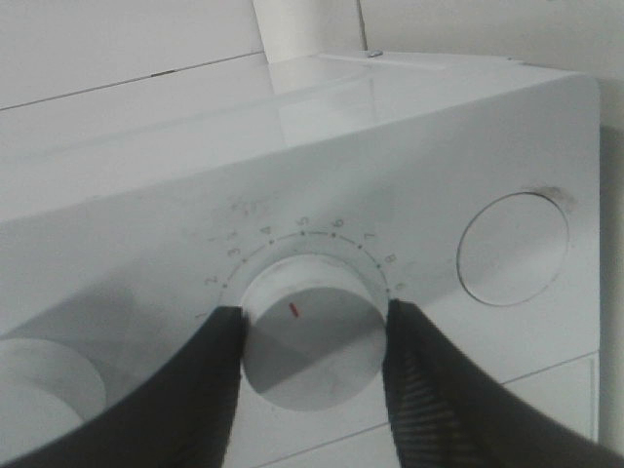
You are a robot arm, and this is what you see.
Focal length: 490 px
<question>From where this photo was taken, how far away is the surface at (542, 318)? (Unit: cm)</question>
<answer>15.3cm</answer>
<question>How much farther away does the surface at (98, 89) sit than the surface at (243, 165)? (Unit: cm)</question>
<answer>71.6cm</answer>
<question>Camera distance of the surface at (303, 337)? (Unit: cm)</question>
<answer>11.7cm</answer>
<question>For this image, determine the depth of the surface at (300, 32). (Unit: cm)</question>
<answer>58.3cm</answer>
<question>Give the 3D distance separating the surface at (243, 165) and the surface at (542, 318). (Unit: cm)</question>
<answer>10.5cm</answer>
